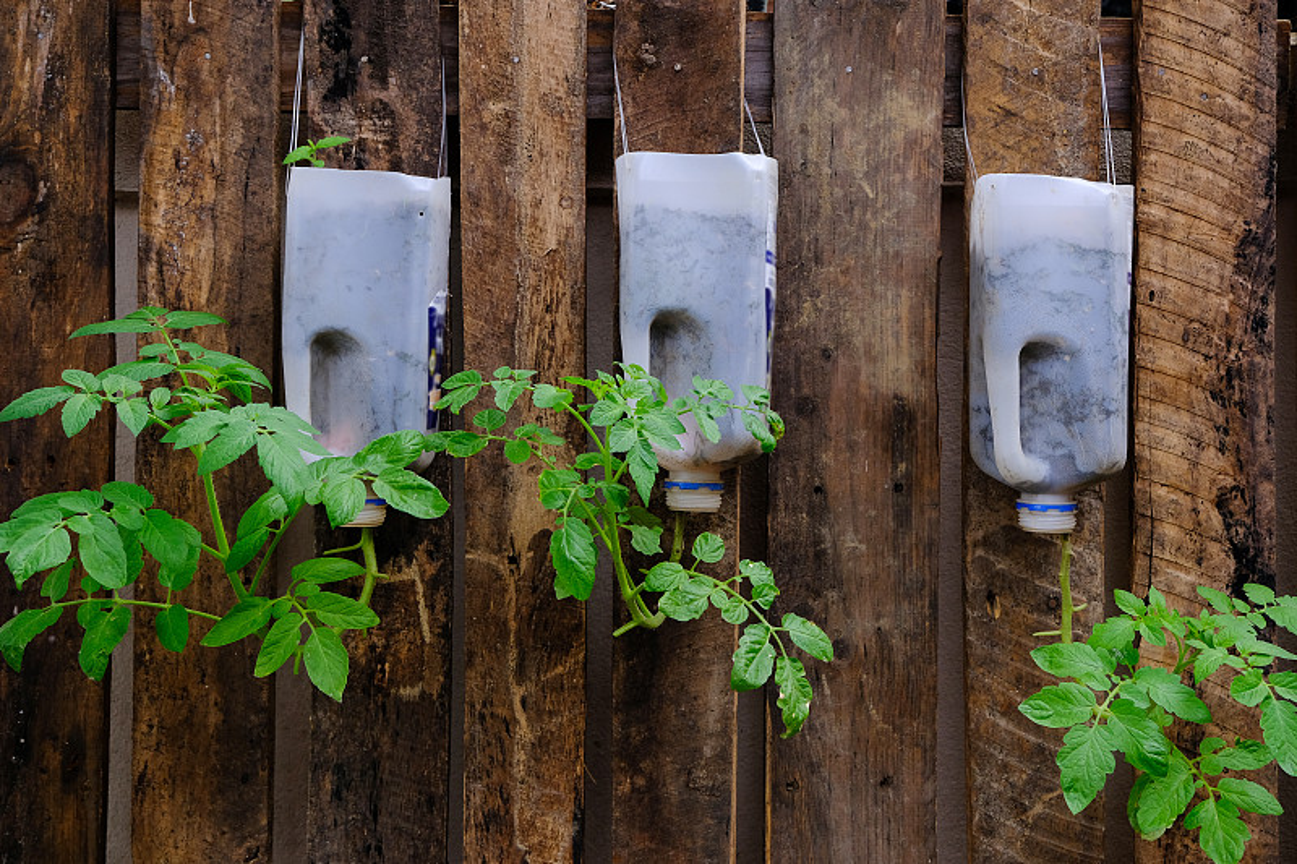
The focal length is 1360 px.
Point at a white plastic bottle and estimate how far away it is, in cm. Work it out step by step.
Pixel: (697, 292)
Edges: (694, 156), (707, 509)
Apparent size = √((707 - 694)² + (509 - 156)²) = 353 px
Real size ≈ 23.7 cm
Distance = focal length · real size / apparent size = 1360 · 23.7 / 353 = 91.3 cm
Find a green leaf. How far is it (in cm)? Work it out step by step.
Pixel: (1085, 764)
Edges: (1074, 812), (1093, 727)
Apparent size = √((1093 - 1074)² + (812 - 727)²) = 87 px
Real size ≈ 5.0 cm
Distance = focal length · real size / apparent size = 1360 · 5.0 / 87 = 78.2 cm
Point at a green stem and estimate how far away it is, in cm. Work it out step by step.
Pixel: (1065, 590)
Edges: (1065, 641), (1067, 534)
Apparent size = √((1067 - 1065)² + (641 - 534)²) = 107 px
Real size ≈ 7.4 cm
Distance = focal length · real size / apparent size = 1360 · 7.4 / 107 = 94.1 cm
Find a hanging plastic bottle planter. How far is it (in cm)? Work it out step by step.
Pixel: (365, 305)
Edges: (359, 526), (368, 172)
Apparent size = √((368 - 359)² + (526 - 172)²) = 354 px
Real size ≈ 23.7 cm
Distance = focal length · real size / apparent size = 1360 · 23.7 / 354 = 91.1 cm
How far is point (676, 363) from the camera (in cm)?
91.6
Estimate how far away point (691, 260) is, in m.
0.903
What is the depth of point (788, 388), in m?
0.965
